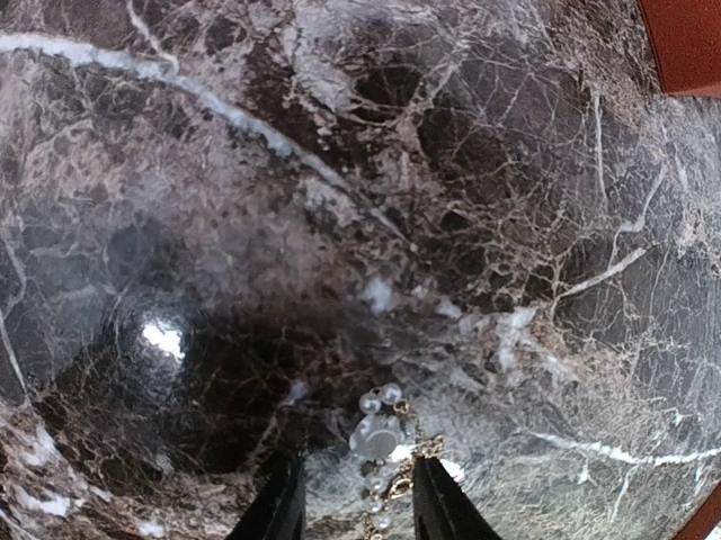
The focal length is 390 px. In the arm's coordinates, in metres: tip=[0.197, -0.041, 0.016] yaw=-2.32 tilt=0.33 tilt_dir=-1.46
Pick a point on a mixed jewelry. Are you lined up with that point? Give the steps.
Mixed jewelry: at (381, 437)
Spot straight below the gripper: (353, 457)
Gap right in the image ≈ 0.008 m
Gap up in the image ≈ 0.006 m
Image right, in the arm's axes = (cos(yaw), sin(yaw)) = (cos(-2.32), sin(-2.32)) = (-0.681, -0.732)
Image up, in the arm's axes = (-sin(yaw), cos(yaw)) = (0.732, -0.681)
Move = gap right × image right + gap up × image up = 0.008 × (-0.681, -0.732) + 0.006 × (0.732, -0.681) = (-0.001, -0.010) m
New position = tip + move = (0.197, -0.041) + (-0.001, -0.010) = (0.196, -0.051) m
Distance to move = √((-0.001)² + (-0.010)²) = 0.010 m
Lined up (within 0.02 m)? 0.010 < 0.02, so yes
